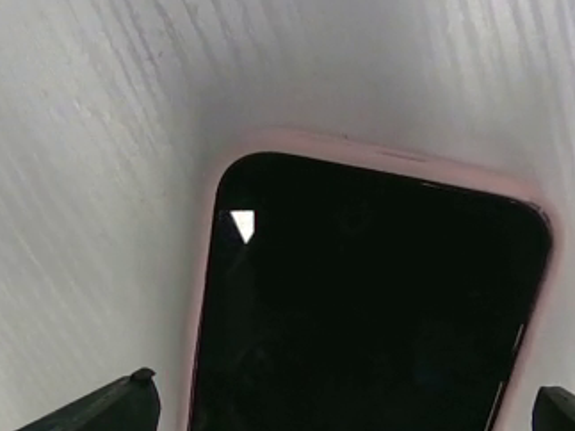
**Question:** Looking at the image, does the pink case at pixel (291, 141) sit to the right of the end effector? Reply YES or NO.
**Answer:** NO

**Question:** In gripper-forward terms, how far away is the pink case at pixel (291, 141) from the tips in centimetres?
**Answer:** 3.8

